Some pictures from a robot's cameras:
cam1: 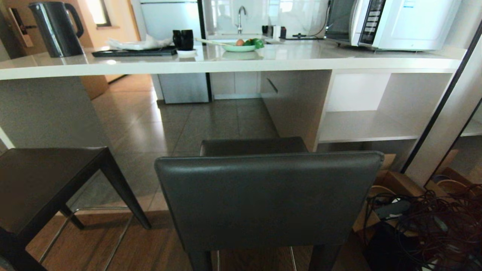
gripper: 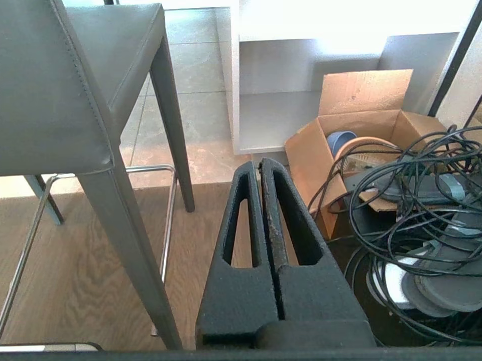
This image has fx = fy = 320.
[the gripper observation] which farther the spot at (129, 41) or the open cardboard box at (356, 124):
open cardboard box at (356, 124)
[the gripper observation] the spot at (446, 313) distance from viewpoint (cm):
45.4
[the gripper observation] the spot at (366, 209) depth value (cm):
60.0
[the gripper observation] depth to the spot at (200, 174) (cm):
106.4
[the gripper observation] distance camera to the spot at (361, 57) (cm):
113.7
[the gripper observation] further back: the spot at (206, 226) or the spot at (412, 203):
spot at (206, 226)
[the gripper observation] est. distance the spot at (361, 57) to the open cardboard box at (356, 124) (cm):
35.2
